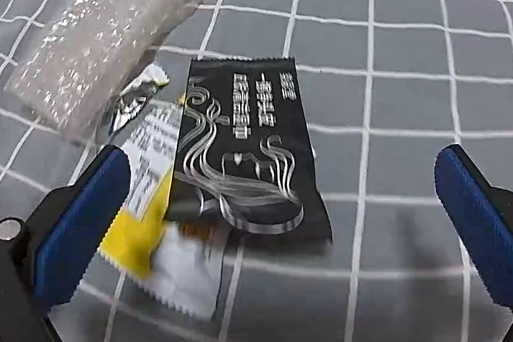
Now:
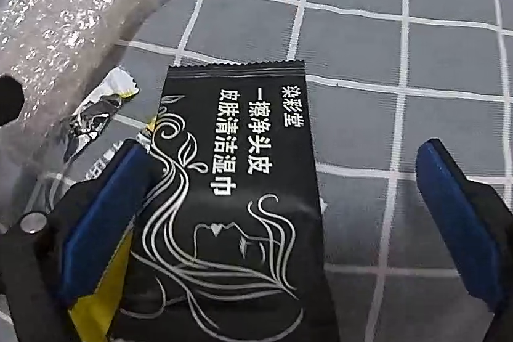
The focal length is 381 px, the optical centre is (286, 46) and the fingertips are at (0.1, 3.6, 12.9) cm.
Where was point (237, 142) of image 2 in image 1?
[249, 106]
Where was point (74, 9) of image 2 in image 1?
[118, 20]
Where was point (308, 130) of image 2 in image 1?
[299, 102]
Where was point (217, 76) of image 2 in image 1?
[230, 66]
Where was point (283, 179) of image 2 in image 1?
[284, 128]
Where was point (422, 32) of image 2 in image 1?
[384, 33]
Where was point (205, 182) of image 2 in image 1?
[228, 130]
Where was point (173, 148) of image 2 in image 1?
[202, 109]
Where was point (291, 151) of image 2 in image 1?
[289, 113]
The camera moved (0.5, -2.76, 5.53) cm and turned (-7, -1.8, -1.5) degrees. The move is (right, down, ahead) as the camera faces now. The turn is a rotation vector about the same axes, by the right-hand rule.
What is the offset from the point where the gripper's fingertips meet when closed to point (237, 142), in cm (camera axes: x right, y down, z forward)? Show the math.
In image 1: (249, 106)
Lens distortion: small
With the camera's turn undone = (249, 106) rotated by (7, 1.8, 1.5) degrees = (260, 58)
Parallax in y = 58 - 142 = -84 px
Pixels from centre = 58 - 46 = 12 px
Depth = (focal length * move down - pixels from centre * move ahead) / parallax = (381 * (-2.76) - 12 * 5.53) / (-84) = (-1051.56 - 66.36) / (-84) = -1117.92 / (-84) = 13.3 cm
Right of the camera = (x - centre x) * depth / focal length = (237 - 286) * 13.3 / 381 = -1.7 cm
Down from the camera = (y - centre y) * depth / focal length = (142 - 46) * 13.3 / 381 = 3.4 cm
Offset = (right, down, depth) - fingertips = (-1.7, 3.4, 13.3) - (0.1, 3.6, 12.9) = (-1.8, -0.2, 0.4) cm
If I closed now, would that point be between the fingertips? yes
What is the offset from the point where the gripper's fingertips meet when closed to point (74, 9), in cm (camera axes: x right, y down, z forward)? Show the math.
In image 1: (118, 20)
Lens distortion: too large to triangulate
Estimated depth ~ 15.6 cm
Right of the camera ~ -9.8 cm
Down from the camera ~ -1.7 cm
Offset = (right, down, depth) - fingertips = (-9.8, -1.7, 15.6) - (0.1, 3.6, 12.9) = (-9.9, -5.3, 2.7) cm
If I closed now, would that point be between the fingertips? no
